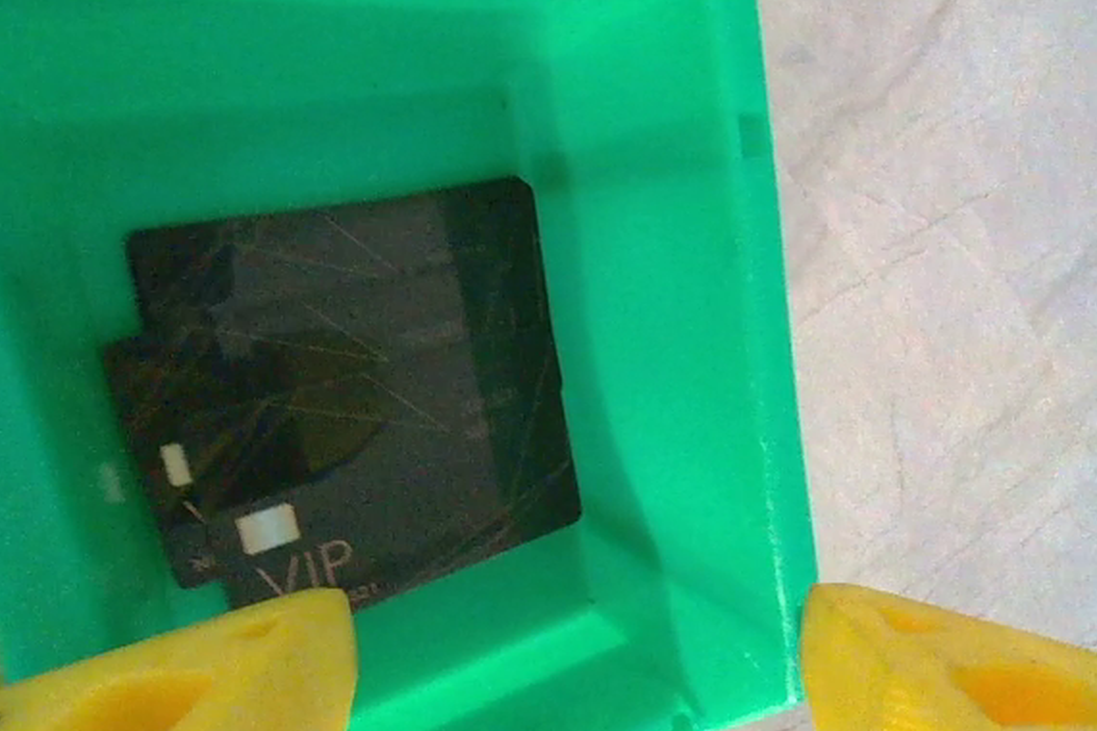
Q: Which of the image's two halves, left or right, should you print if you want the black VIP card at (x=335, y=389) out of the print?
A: right
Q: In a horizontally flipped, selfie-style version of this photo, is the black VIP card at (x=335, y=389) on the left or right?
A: right
